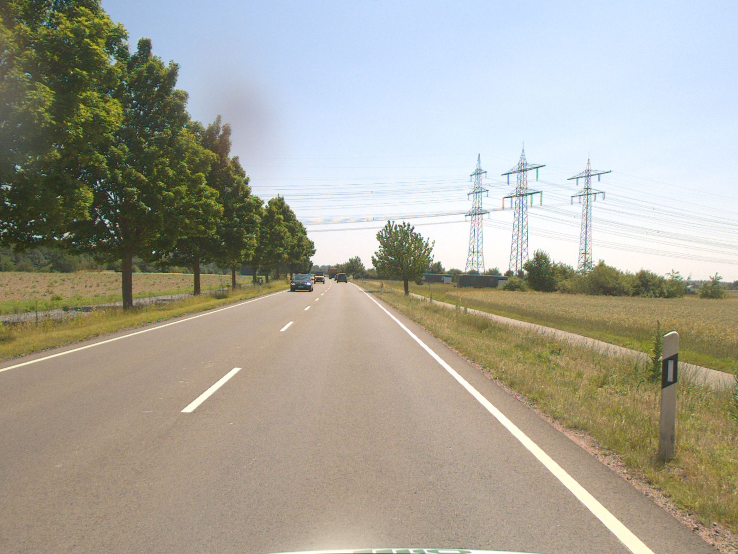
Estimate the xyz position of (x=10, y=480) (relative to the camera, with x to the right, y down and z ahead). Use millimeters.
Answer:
(-2633, 1422, 5498)

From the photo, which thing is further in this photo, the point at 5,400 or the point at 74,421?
the point at 5,400

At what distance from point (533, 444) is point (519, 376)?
4378mm

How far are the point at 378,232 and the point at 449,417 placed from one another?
63.2 meters

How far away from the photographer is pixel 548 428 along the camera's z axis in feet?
25.1

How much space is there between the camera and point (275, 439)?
7067 millimetres

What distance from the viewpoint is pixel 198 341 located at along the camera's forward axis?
1684 centimetres

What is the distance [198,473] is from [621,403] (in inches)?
236

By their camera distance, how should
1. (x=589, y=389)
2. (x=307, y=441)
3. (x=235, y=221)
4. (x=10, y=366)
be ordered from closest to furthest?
(x=307, y=441) → (x=589, y=389) → (x=10, y=366) → (x=235, y=221)

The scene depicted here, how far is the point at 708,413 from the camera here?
9354mm

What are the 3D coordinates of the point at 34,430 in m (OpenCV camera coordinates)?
(-3.27, 1.43, 7.32)

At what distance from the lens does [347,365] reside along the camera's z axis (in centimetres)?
1271

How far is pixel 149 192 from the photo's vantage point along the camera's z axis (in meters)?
30.4

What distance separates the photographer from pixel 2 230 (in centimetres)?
1745

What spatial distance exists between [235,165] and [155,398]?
39762mm

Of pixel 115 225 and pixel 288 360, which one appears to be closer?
pixel 288 360

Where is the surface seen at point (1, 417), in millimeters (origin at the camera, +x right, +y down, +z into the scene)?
(-3879, 1413, 7879)

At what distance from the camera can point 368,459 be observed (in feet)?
20.9

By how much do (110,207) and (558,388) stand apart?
23.1 meters

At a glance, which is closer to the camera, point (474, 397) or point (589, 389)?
point (474, 397)

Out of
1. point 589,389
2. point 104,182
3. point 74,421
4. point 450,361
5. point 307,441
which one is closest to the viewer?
point 307,441

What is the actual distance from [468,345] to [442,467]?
1038cm

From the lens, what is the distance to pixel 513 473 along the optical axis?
19.2ft
